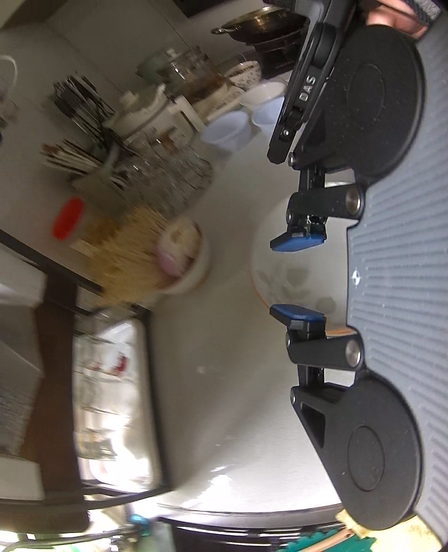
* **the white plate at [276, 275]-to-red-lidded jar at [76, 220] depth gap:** 11.4 cm.
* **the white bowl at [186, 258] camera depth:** 32.6 cm.
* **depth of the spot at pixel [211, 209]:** 46.0 cm.
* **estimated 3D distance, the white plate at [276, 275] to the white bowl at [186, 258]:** 11.4 cm.
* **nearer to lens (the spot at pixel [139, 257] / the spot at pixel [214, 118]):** The spot at pixel [139, 257].
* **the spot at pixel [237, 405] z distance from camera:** 28.1 cm.
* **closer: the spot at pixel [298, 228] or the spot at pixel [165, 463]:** The spot at pixel [298, 228].
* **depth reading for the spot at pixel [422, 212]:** 3.7 cm.
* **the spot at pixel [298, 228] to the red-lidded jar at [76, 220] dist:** 44.7 cm.
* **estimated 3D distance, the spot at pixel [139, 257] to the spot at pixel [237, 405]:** 22.8 cm.
